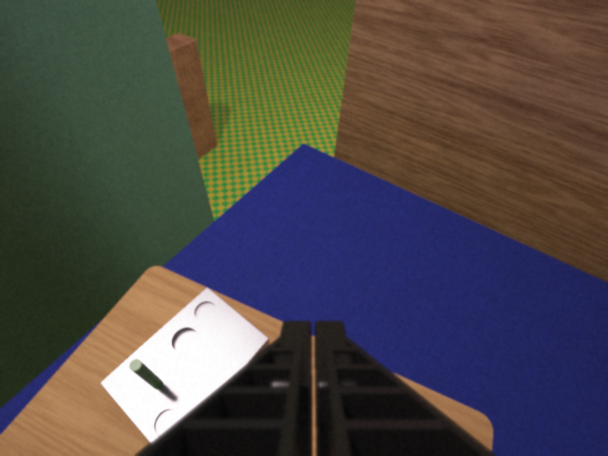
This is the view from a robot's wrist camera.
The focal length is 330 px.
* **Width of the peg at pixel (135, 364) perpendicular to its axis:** 1 centimeter
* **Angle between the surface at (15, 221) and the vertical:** 0°
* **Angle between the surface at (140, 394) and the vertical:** 90°
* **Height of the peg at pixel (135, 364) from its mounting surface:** 5 centimeters
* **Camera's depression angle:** 51°
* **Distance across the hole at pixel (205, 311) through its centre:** 2 centimeters
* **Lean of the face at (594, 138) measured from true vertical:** 0°
